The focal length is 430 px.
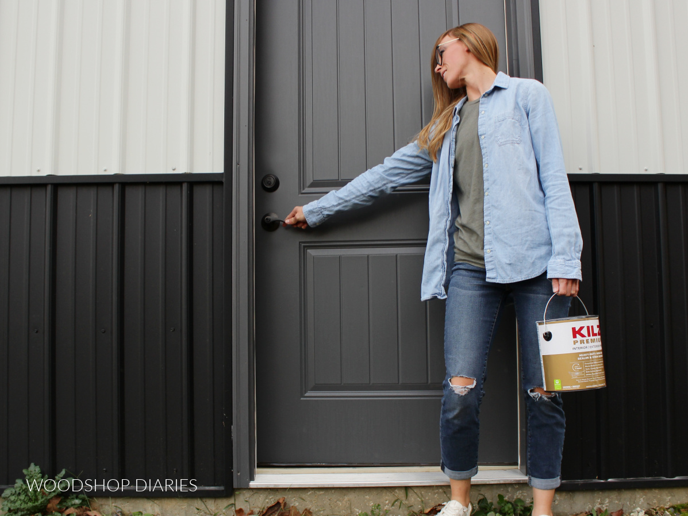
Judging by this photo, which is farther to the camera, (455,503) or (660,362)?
(660,362)

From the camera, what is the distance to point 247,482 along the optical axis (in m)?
1.77

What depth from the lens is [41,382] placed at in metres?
1.79

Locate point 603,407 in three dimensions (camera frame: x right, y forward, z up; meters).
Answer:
(1.09, 1.80, -0.63)

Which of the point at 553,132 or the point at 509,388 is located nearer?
the point at 553,132

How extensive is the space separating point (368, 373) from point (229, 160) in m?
1.11

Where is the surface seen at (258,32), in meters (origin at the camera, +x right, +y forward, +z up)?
(-0.40, 2.02, 1.07)

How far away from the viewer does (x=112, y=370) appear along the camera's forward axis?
1.78 m

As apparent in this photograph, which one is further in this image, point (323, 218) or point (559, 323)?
point (323, 218)

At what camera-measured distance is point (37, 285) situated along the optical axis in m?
1.82

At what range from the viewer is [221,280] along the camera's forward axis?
70.6 inches

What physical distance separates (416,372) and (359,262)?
0.56 m

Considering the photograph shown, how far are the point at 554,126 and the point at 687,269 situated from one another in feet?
3.24

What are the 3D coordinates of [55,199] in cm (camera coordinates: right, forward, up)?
(-124, 183, 25)

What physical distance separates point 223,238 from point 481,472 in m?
1.49

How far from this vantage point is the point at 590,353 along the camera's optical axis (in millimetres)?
1303

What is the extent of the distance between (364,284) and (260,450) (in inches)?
34.8

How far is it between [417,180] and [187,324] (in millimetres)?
1140

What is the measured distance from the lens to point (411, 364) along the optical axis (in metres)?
1.92

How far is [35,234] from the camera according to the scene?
6.00 ft

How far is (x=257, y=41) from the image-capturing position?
79.4 inches
